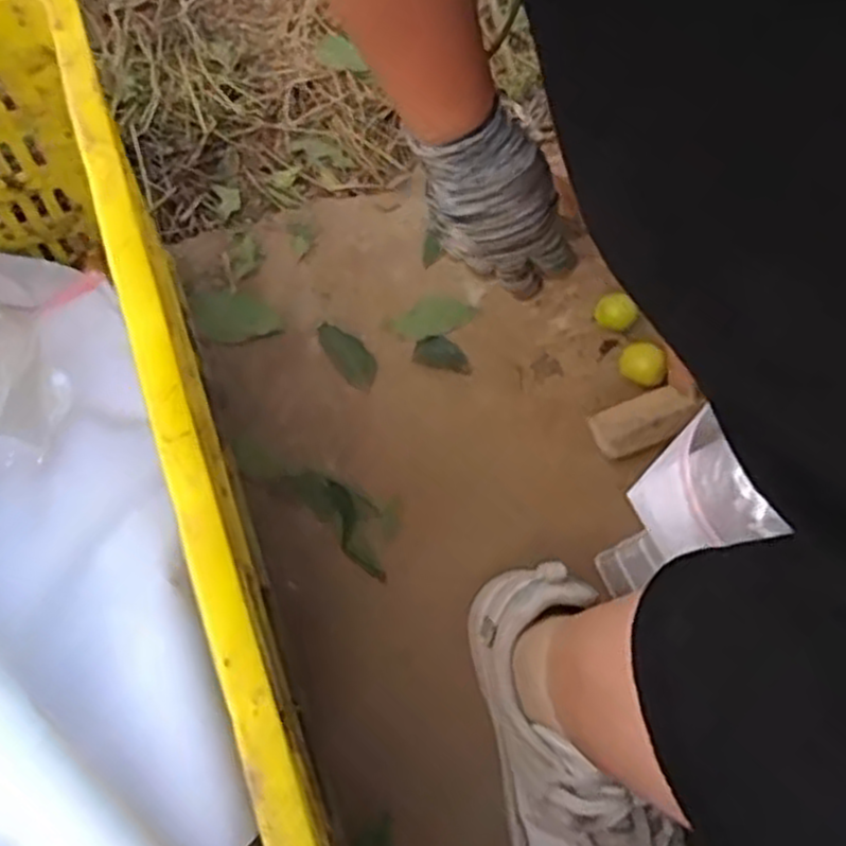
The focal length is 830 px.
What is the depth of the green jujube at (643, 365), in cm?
64.5
